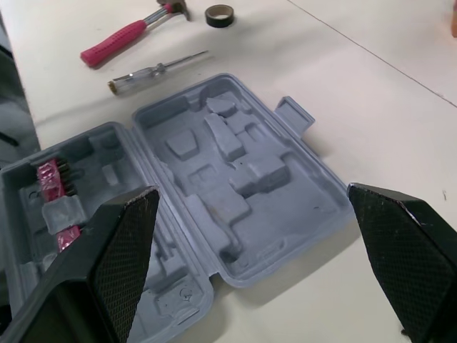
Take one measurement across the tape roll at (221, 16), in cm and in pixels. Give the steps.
Physical span ≈ 4.0 cm
Edges: (205, 16), (233, 16)
Span in the image = 233 - 205 = 28 px
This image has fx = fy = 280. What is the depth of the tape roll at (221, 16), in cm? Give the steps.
Distance = focal length · physical span / span in the image = 280 · 4.0 / 28 = 40.0 cm
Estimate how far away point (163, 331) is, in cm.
17.0
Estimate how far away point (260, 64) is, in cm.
34.3
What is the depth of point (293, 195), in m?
0.232
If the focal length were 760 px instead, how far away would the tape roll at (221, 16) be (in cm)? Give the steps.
Distance = focal length · physical span / span in the image = 760 · 4.0 / 28 = 108.6 cm
